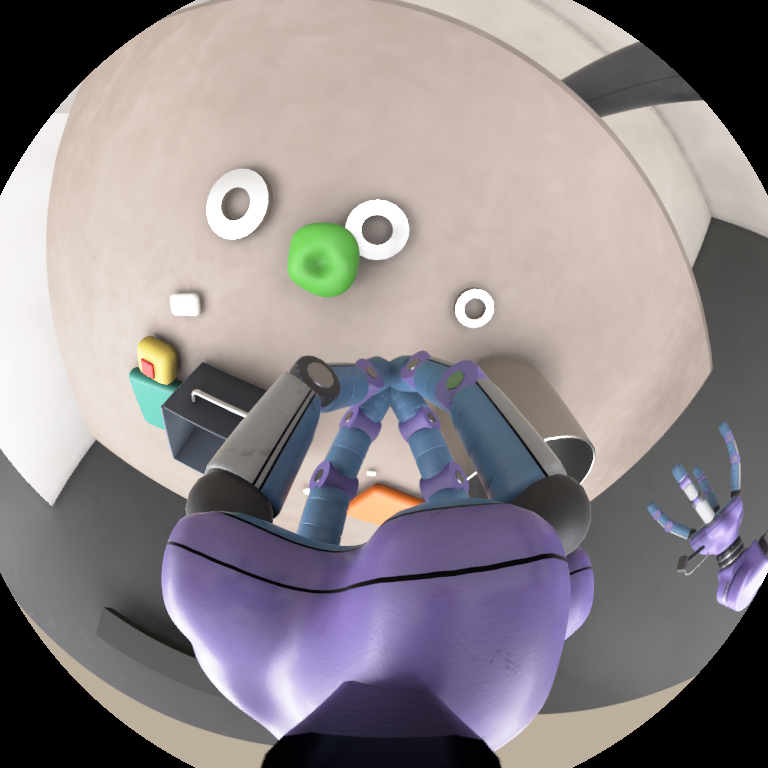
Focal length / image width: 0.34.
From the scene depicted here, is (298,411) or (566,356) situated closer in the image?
(298,411)

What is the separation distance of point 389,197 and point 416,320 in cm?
11.6

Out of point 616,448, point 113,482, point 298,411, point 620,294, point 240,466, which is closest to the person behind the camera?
point 240,466

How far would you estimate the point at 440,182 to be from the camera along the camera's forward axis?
0.16 metres

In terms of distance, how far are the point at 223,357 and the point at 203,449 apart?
129mm

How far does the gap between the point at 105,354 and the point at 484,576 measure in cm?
55.4

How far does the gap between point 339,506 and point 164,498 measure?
3.535 feet

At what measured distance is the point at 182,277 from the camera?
0.671 ft

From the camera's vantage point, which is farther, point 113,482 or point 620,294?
point 113,482

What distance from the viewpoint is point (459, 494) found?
0.12 meters

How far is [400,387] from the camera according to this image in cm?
15.3

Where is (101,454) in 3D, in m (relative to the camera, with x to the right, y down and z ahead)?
(-1.210, 0.302, 0.589)

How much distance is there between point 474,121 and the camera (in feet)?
0.41

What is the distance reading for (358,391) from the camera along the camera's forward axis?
121mm

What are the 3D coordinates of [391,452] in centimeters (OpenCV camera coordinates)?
(1.0, 9.4, 34.7)

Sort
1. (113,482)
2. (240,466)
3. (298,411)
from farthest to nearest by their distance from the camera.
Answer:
(113,482) → (298,411) → (240,466)

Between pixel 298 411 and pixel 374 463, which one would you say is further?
pixel 374 463

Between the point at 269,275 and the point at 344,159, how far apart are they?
126 mm

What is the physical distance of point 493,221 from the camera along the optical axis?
0.18 meters

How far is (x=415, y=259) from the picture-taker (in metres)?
0.20

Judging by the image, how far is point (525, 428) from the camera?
0.208ft

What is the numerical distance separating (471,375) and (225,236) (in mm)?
237

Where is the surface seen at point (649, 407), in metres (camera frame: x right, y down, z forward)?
(0.501, 0.044, 0.300)
